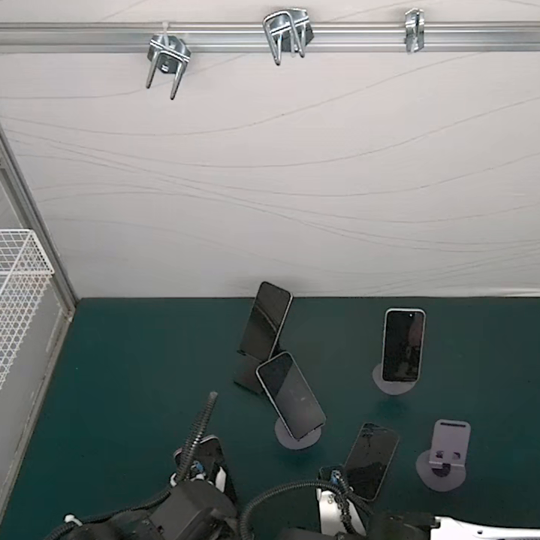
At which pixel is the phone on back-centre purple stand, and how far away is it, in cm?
(280, 376), 94.8 cm
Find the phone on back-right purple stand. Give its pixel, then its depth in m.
(402, 359), 1.037 m
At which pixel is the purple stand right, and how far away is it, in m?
(443, 467), 0.919 m
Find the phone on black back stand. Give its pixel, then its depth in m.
(265, 312), 1.387 m
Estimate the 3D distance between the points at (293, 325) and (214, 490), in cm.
49.3
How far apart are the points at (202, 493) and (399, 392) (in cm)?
61.0
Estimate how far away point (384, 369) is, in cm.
104.0
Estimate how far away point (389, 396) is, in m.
1.10
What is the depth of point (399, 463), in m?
0.98
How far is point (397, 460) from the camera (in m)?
0.99
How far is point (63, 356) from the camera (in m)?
1.15
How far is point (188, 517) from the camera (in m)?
0.52
